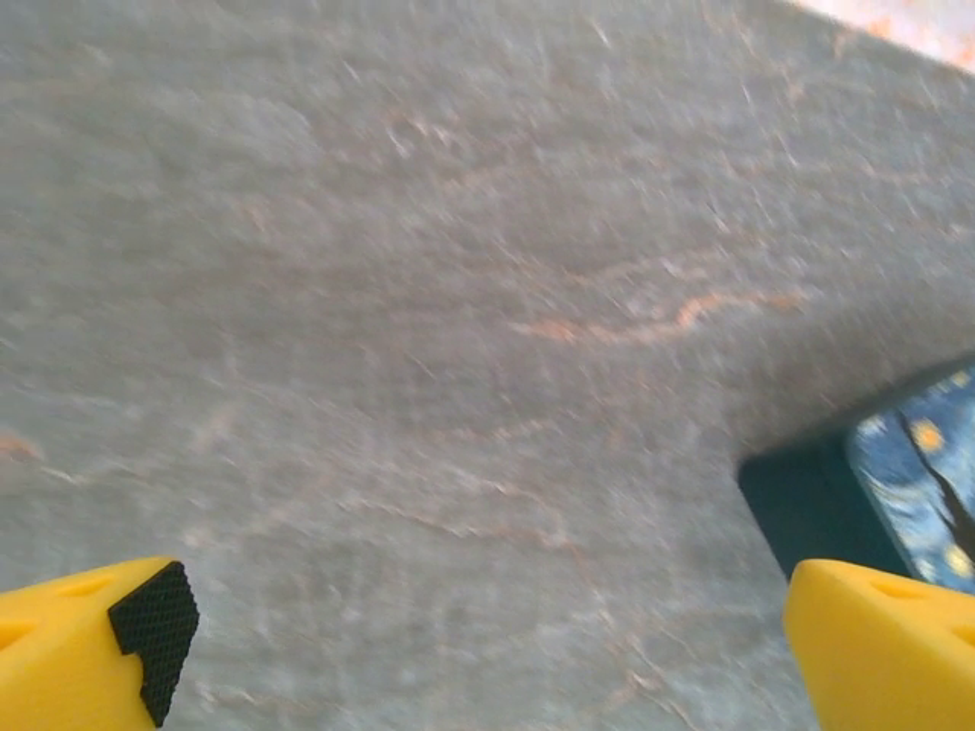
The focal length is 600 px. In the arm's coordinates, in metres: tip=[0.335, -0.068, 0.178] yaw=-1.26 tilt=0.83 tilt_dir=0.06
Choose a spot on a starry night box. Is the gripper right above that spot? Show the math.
Starry night box: at (872, 491)
Going straight down, the gripper lands at: (386, 584)
Offset right in the picture ~ 0.174 m
Offset up in the picture ~ 0.031 m
Picture right, in the arm's axes = (cos(yaw), sin(yaw)) = (cos(-1.26), sin(-1.26)) = (0.306, -0.952)
Picture up, in the arm's axes = (-sin(yaw), cos(yaw)) = (0.952, 0.306)
Move = offset right * picture right + offset up * picture up = 0.174 * (0.306, -0.952) + 0.031 * (0.952, 0.306) = (0.083, -0.156) m
New position = tip + move = (0.335, -0.068) + (0.083, -0.156) = (0.418, -0.224) m
Length of the move = sqrt(0.083**2 + (-0.156)**2) = 0.177 m
Lined up (within 0.02 m)? 0.177 >= 0.02, so no
